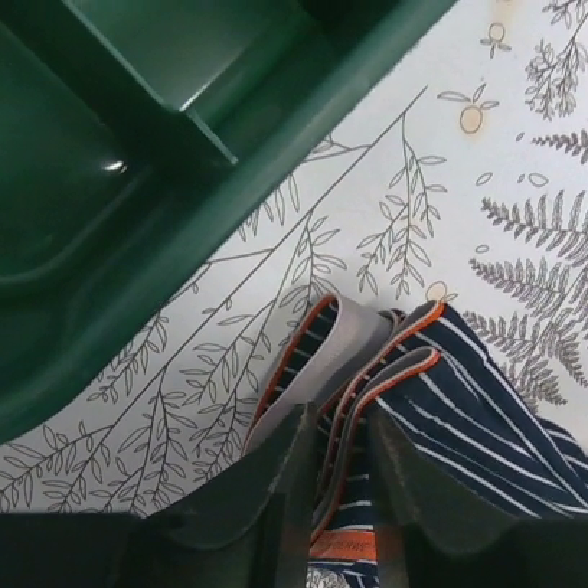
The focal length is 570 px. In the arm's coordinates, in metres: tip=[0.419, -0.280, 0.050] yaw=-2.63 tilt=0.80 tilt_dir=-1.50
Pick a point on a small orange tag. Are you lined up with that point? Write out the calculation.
Small orange tag: pixel (349, 546)
Going straight down, the gripper lands at: (337, 417)
Offset right in the image ≈ 0.001 m
Offset up in the image ≈ -0.034 m
Image right, in the arm's axes = (cos(yaw), sin(yaw)) = (cos(-2.63), sin(-2.63)) = (-0.872, -0.490)
Image up, in the arm's axes = (-sin(yaw), cos(yaw)) = (0.490, -0.872)
Move = offset right × image right + offset up × image up = 0.001 × (-0.872, -0.490) + (-0.034) × (0.490, -0.872) = (-0.018, 0.029) m
Goal = tip + move = (0.419, -0.280) + (-0.018, 0.029) = (0.401, -0.251) m
Length of the move = √((-0.018)² + 0.029²) = 0.034 m
Lined up (within 0.02 m)? 0.034 ≥ 0.02, so no
